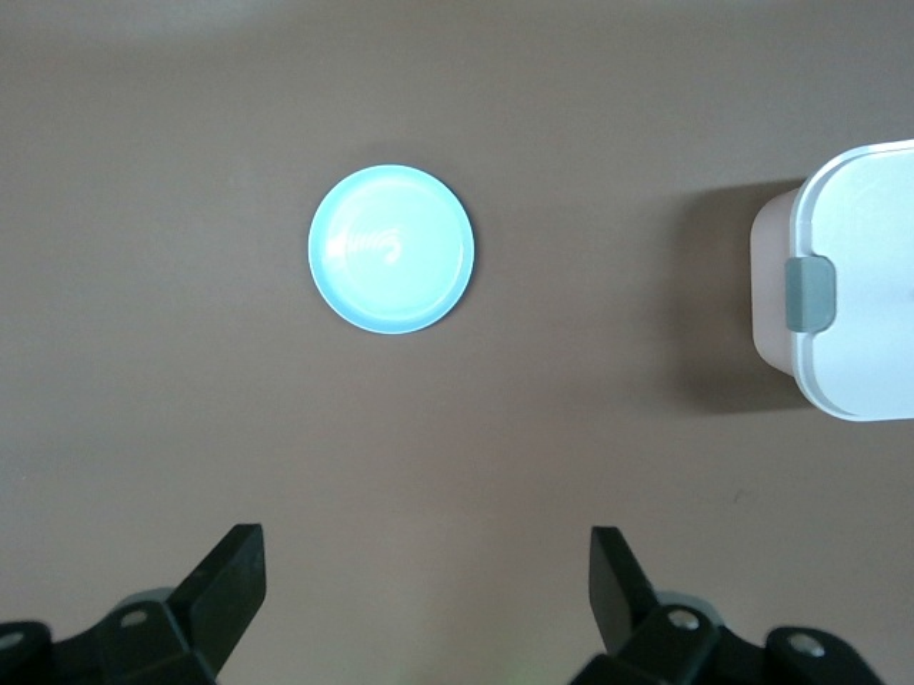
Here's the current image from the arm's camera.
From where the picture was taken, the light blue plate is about 24.5 inches away.
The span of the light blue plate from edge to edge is 7.2 inches.
